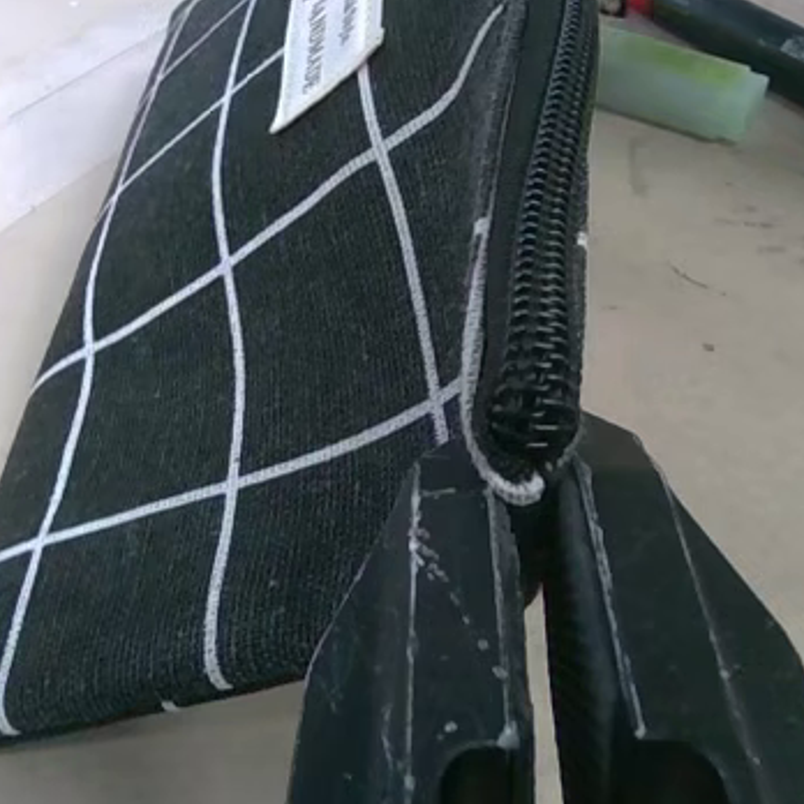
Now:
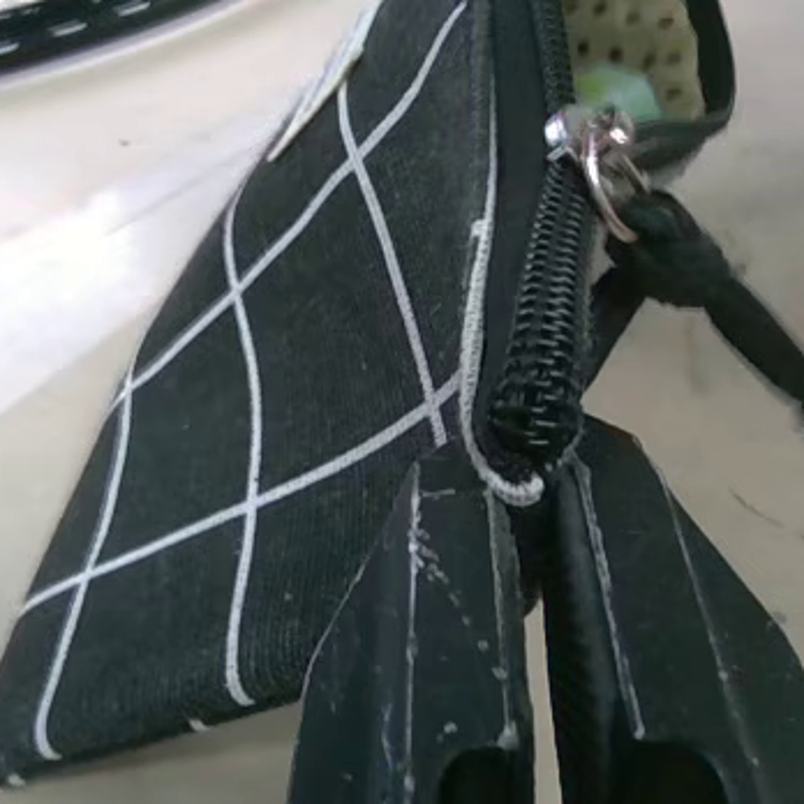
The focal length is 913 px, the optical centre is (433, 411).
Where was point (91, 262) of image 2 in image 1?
[94, 86]
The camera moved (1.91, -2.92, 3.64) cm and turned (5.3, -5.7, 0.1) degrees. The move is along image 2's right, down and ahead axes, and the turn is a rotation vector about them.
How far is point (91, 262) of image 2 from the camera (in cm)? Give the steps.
Same point in image 1: (94, 86)
Lens distortion: small
Corrected for the turn = (94, 86) rotated by (-5.3, 5.7, -0.1) degrees = (201, 187)
Shift in x = 201 - 91 = 110 px
Pixels from centre = 201 - 433 = -232 px
Depth = (focal length · move right - pixels from centre · move ahead) / shift = (913 · 1.91 - (-232) · 3.64) / 110 = (1743.83 - (-844.48)) / 110 = 2588.31 / 110 = 23.5 cm
